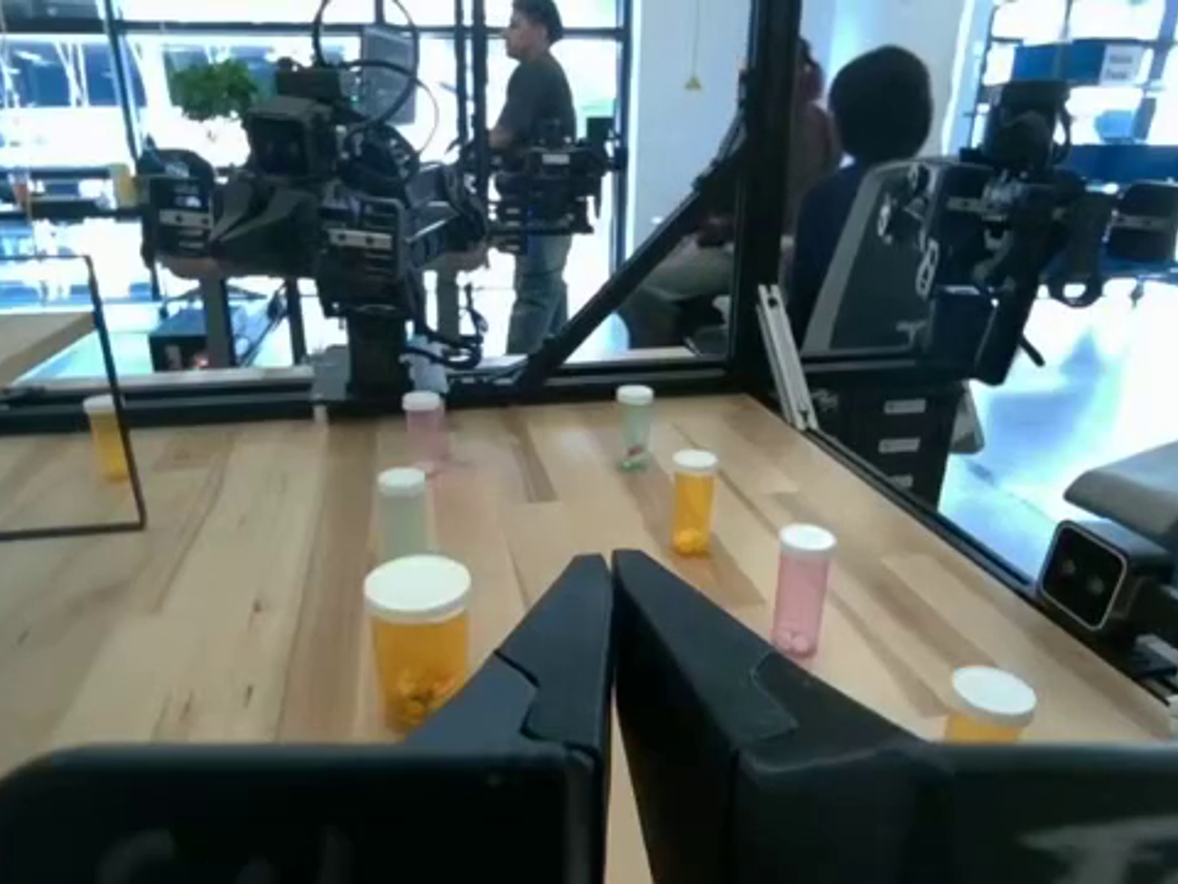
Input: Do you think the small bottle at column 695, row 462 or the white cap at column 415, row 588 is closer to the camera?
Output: The white cap.
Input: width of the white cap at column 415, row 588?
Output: 4.2cm.
